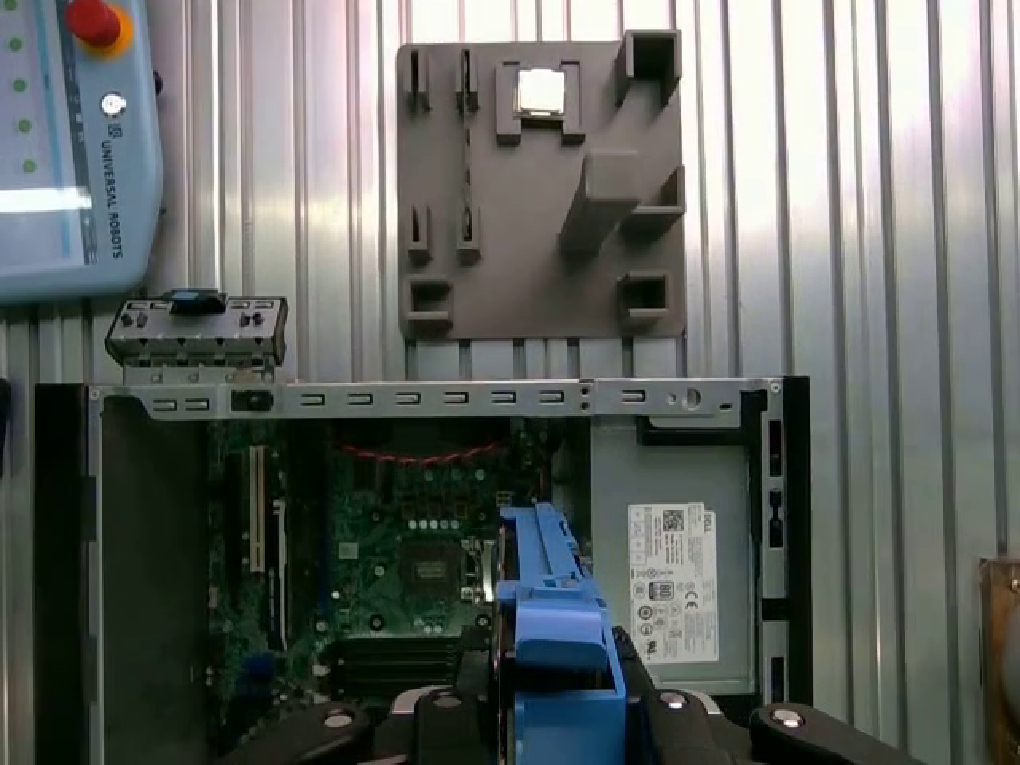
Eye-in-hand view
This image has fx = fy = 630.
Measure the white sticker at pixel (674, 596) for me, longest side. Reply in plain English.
That's around 7.7 cm.
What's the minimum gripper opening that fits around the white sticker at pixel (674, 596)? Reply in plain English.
It measures about 4.2 cm.
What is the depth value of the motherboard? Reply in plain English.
The depth is 44.3 cm.
